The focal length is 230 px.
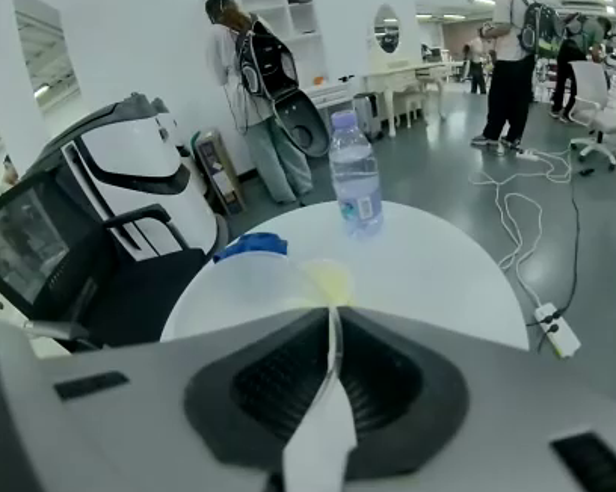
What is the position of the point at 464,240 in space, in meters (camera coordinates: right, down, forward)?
(0.229, 0.000, 0.294)

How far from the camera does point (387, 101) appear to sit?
6.655ft

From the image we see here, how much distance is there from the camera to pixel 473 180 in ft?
4.524

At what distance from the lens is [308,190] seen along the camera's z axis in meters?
1.820

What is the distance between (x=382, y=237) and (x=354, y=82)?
2519 millimetres

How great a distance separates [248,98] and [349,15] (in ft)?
5.571

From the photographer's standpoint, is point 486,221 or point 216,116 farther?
point 216,116

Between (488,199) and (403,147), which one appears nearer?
(488,199)

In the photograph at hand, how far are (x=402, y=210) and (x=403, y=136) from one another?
236.2cm

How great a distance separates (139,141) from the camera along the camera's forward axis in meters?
0.793

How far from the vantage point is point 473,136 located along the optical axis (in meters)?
1.856

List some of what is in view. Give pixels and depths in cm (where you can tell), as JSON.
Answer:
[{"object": "yellow cup", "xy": [326, 284]}, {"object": "black chair", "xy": [68, 251]}, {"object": "table", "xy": [444, 266], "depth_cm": 27.9}]

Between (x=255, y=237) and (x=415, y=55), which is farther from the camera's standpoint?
(x=415, y=55)

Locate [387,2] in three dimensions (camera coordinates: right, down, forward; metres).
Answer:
(0.877, -2.805, 1.602)

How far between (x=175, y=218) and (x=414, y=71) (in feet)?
8.829

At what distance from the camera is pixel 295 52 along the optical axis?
1.676m

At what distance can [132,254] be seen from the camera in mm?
959

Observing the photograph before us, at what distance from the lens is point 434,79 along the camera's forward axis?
1.869 m
